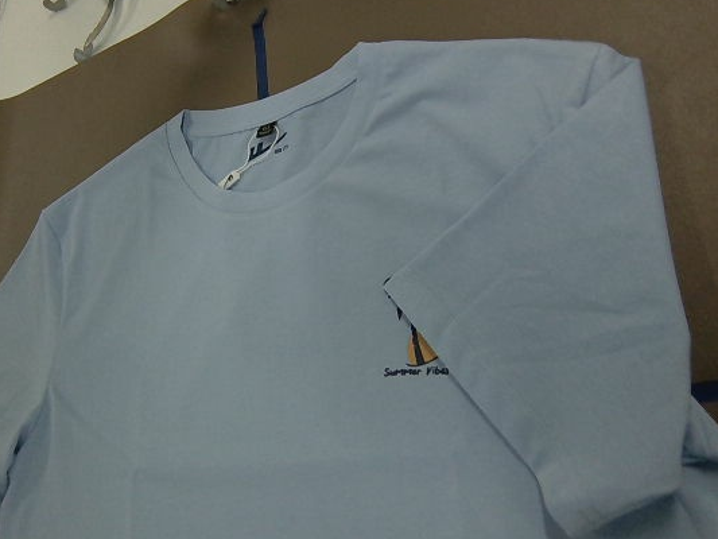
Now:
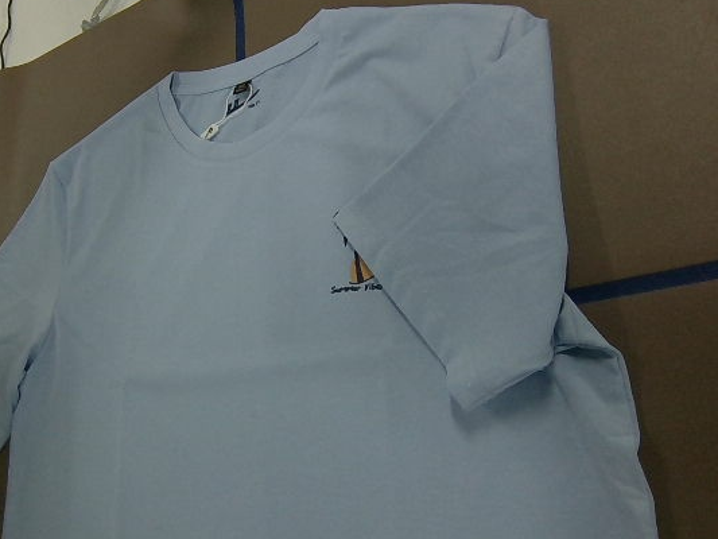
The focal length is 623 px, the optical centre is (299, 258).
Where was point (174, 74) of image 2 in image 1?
[185, 113]
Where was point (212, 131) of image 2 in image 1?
[231, 179]
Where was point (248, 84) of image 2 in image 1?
[273, 126]
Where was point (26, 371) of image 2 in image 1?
[16, 453]
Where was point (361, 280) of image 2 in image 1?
[422, 362]
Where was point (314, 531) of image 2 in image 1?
out of view
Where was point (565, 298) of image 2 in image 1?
[691, 399]
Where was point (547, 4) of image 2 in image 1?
[638, 41]
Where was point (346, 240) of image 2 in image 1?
[401, 313]
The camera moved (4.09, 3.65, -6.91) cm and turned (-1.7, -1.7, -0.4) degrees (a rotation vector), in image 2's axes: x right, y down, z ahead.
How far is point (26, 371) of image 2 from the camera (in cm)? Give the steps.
In image 1: (16, 453)
Lens distortion: small
Corrected for the turn = (16, 453) rotated by (1.7, 1.7, 0.4) degrees = (39, 429)
Disparity in y = 429 − 371 = 58 px
Pixels from centre = 429 − 258 = 171 px
Depth = (focal length × move down − pixels from centre × move ahead) / disparity = (623 × 3.65 − 171 × (-6.91)) / 58 = (2273.95 − (-1181.61)) / 58 = 3455.56 / 58 = 59.6 cm
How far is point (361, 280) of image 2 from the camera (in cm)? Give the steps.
In image 1: (422, 362)
Lens distortion: small
Corrected for the turn = (422, 362) rotated by (1.7, 1.7, 0.4) degrees = (440, 345)
Disparity in x = 440 − 361 = 79 px
Pixels from centre = 440 − 299 = 141 px
Depth = (focal length × move right − pixels from centre × move ahead) / disparity = (623 × 4.09 − 141 × (-6.91)) / 79 = (2548.07 − (-974.31)) / 79 = 3522.38 / 79 = 44.6 cm
